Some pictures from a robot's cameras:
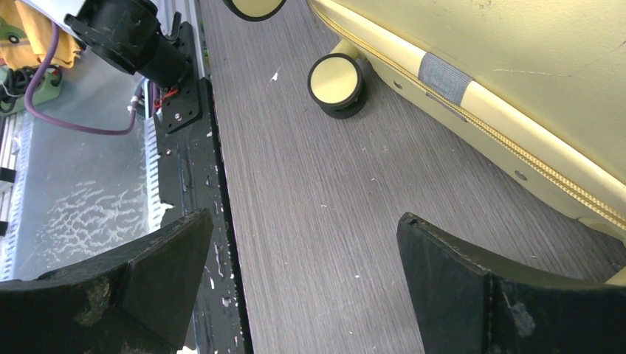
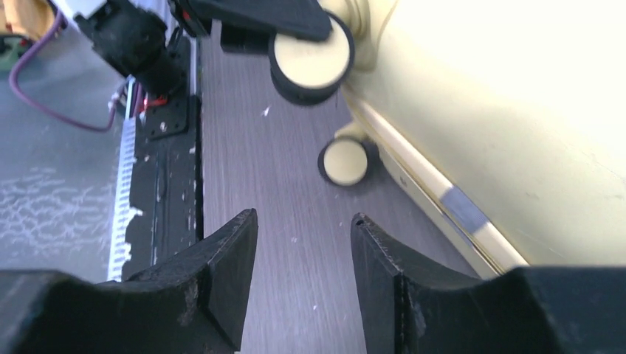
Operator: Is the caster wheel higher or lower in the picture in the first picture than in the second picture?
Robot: higher
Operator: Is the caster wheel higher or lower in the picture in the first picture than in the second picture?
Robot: higher
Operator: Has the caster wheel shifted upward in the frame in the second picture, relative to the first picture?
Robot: no
